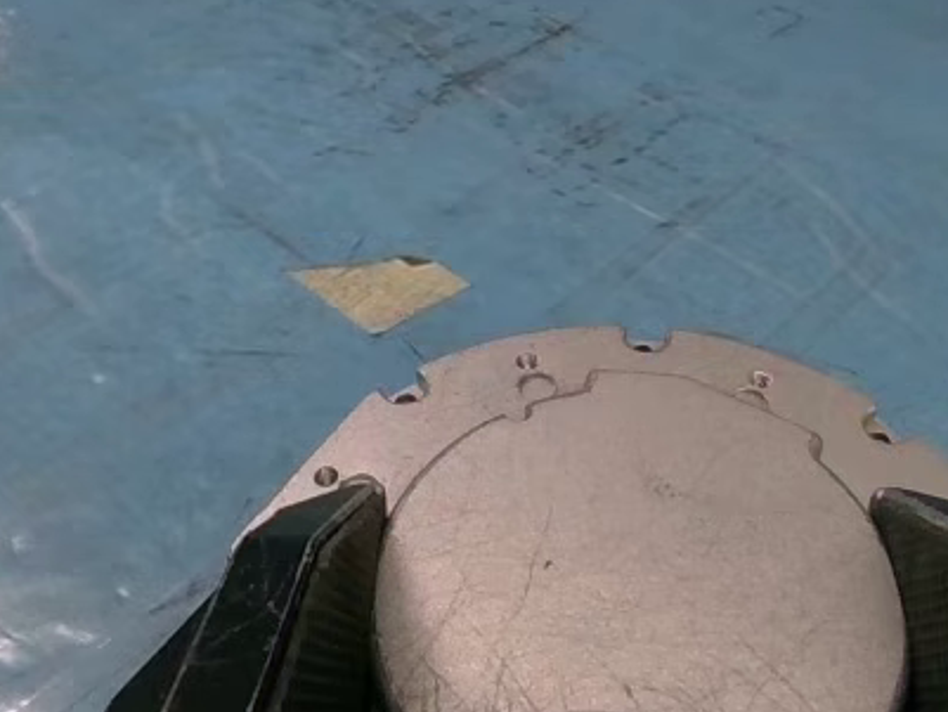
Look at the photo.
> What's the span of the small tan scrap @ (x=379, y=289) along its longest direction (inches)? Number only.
1
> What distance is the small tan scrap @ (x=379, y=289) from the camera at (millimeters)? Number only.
191
